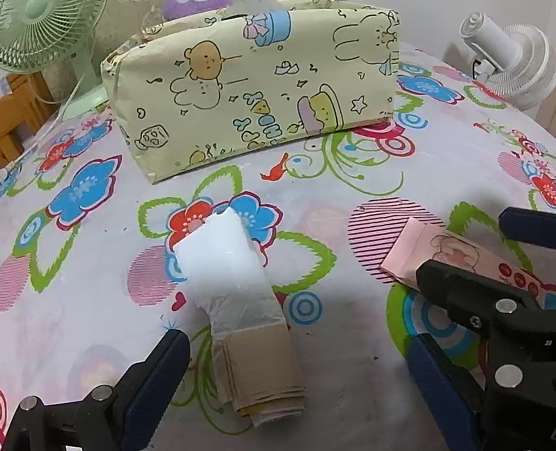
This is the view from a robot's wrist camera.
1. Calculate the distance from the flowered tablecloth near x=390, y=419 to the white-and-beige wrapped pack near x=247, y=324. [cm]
6.9 centimeters
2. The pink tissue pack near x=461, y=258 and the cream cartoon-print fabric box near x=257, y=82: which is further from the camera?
The cream cartoon-print fabric box
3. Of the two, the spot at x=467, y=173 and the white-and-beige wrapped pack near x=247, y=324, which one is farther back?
The spot at x=467, y=173
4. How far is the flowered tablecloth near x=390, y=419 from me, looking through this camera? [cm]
8.9 centimeters
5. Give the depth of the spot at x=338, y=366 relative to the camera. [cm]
10.6 centimeters
